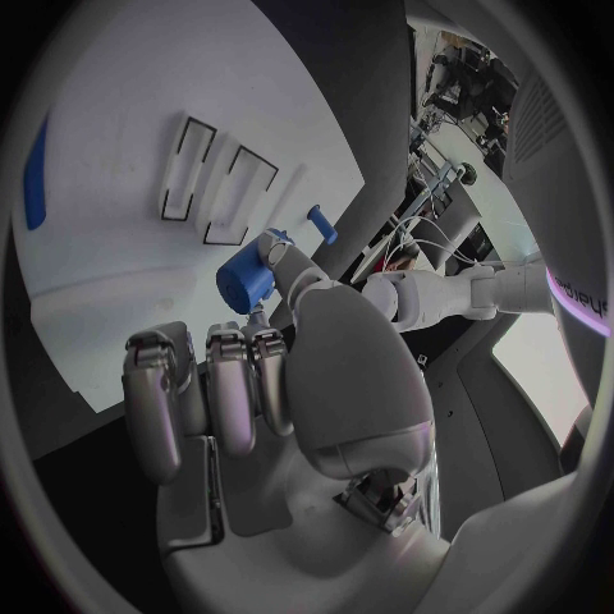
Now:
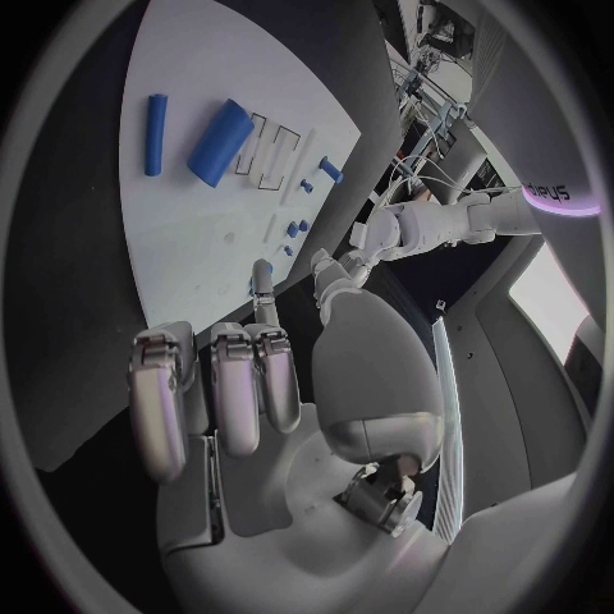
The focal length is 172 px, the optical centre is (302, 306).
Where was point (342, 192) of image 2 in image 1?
[332, 248]
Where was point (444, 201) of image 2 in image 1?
[434, 263]
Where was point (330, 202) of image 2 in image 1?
[317, 259]
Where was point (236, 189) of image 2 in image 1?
[165, 243]
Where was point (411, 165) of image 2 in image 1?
[405, 223]
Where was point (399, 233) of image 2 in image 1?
[397, 306]
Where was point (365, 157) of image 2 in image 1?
[364, 212]
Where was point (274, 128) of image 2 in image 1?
[230, 150]
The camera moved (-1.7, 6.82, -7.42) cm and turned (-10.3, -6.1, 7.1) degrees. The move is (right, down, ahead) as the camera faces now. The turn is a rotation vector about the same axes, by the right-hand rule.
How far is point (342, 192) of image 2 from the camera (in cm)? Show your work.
Match in image 1: (332, 248)
Lens distortion: too large to triangulate
Depth by eye ≈ 45.2 cm
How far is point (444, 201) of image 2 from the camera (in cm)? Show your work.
Match in image 1: (434, 263)
Lens distortion: too large to triangulate
Depth by eye ≈ 107.5 cm
